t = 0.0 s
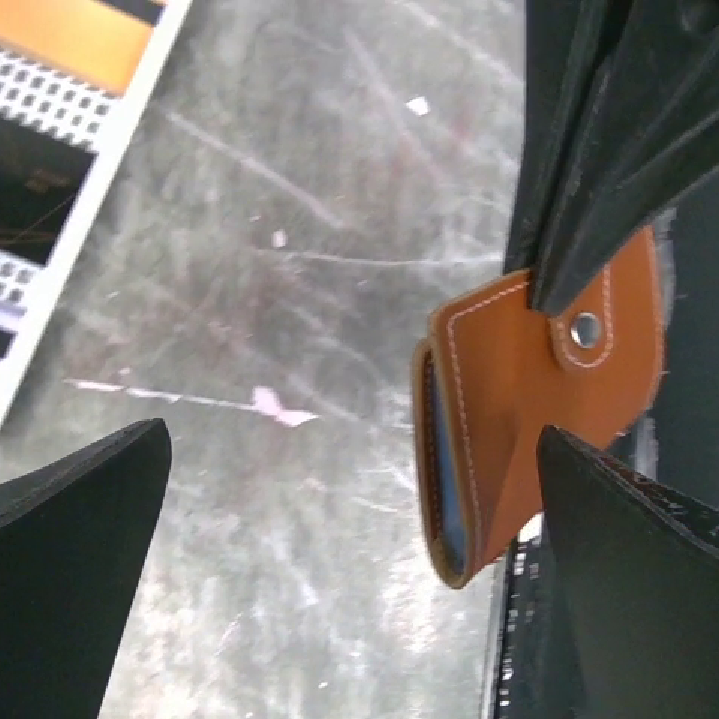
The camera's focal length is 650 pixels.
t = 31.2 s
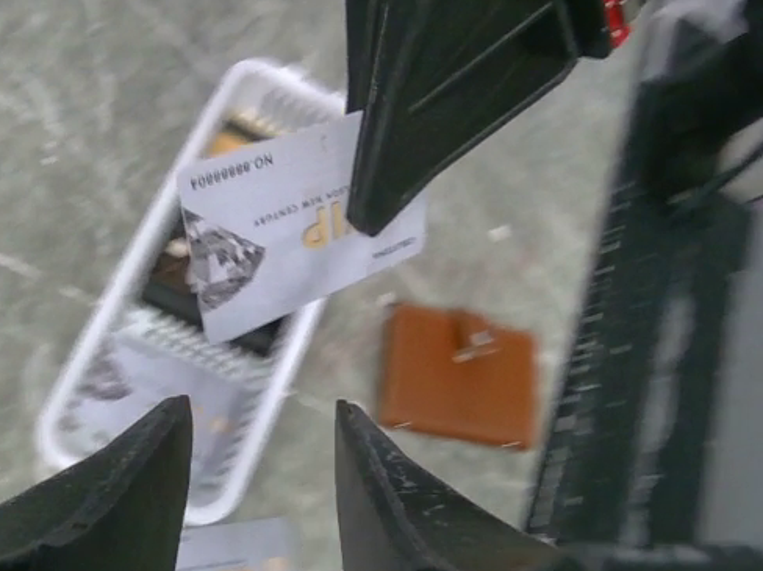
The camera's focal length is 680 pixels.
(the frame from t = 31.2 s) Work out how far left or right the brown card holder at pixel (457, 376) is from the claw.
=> right by 111 millimeters
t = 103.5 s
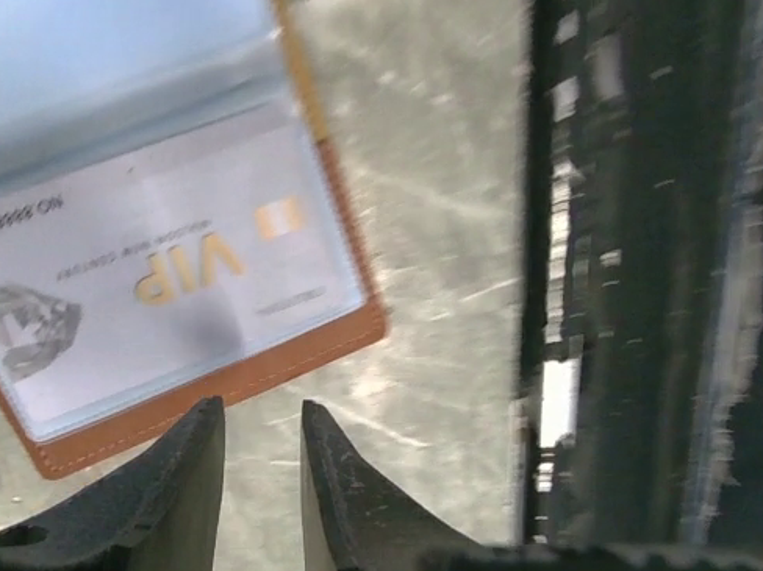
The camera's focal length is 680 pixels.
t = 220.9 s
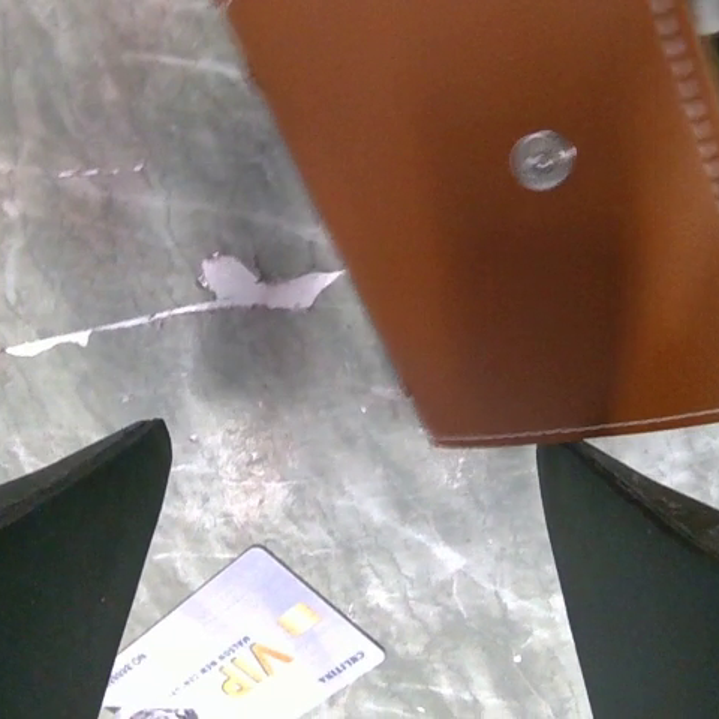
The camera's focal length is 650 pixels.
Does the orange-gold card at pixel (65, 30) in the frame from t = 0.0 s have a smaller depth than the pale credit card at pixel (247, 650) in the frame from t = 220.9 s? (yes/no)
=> no
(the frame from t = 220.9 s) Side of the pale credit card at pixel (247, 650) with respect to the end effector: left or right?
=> left
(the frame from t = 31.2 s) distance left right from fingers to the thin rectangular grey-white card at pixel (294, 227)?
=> right by 7 millimeters
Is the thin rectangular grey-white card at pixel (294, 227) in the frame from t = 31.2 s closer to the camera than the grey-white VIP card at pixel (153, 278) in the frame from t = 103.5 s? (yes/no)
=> no
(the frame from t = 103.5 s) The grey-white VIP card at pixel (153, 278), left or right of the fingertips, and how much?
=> left by 28 millimeters
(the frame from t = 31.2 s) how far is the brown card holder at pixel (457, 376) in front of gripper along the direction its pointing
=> 171 millimeters
